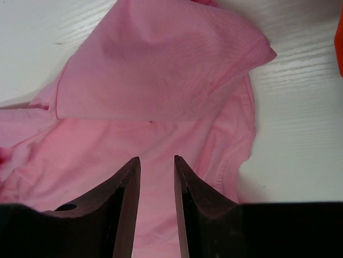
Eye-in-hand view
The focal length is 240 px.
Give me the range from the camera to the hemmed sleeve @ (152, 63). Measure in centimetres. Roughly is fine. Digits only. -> 18
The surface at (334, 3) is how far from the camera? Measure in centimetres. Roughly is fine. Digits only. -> 17
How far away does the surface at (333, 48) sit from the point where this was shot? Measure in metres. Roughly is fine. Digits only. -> 0.18
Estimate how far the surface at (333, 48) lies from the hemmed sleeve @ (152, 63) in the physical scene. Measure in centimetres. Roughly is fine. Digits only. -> 14
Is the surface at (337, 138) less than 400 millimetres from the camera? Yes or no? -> Yes
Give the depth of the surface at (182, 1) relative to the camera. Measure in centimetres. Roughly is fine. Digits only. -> 16
